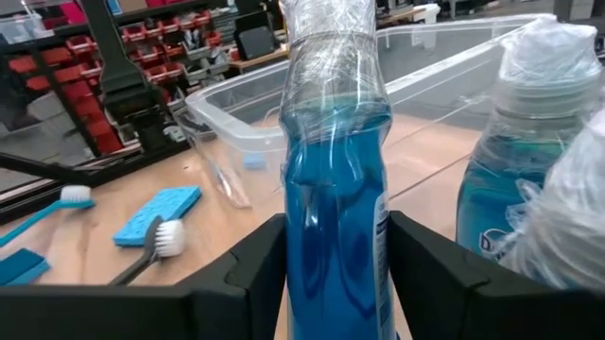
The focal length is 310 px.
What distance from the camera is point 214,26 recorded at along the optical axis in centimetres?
209.5

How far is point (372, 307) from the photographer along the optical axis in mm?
86

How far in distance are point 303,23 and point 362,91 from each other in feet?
0.10

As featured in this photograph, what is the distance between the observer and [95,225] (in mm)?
421

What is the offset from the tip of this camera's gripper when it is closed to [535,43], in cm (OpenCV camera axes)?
(8.1, -6.9, 1.0)

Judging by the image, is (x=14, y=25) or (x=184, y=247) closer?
(x=184, y=247)

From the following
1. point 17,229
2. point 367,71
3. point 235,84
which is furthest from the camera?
point 17,229

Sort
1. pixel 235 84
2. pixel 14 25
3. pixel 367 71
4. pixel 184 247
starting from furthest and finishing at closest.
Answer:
pixel 14 25 > pixel 184 247 > pixel 235 84 > pixel 367 71

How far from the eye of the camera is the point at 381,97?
0.09 metres

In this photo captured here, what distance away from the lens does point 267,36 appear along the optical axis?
223.4 cm

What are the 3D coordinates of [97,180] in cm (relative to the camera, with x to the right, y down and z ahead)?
(-36.8, 1.6, 54.1)

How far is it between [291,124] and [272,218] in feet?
0.10

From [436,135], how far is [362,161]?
37.9 centimetres

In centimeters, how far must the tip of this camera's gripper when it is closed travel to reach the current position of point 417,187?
24.9

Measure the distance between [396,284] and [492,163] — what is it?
0.304ft

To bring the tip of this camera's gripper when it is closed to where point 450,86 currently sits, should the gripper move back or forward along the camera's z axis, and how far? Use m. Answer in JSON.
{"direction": "forward", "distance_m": 0.067}

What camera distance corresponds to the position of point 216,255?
31.1cm

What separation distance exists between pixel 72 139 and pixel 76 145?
0.06 m

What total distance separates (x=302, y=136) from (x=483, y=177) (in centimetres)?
11.4

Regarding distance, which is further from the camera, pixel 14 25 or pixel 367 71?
pixel 14 25

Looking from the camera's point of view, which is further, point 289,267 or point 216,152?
point 216,152

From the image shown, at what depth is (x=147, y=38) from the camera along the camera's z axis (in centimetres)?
192.3

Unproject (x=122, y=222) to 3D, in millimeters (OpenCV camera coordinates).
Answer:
(-246, 68, 412)

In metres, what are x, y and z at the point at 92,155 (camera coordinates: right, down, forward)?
(-1.638, -0.129, 2.345)

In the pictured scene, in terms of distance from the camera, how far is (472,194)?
16.3 cm

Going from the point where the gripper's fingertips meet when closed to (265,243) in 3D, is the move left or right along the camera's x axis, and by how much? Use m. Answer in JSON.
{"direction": "left", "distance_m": 0.021}

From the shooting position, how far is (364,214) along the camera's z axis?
8.4cm
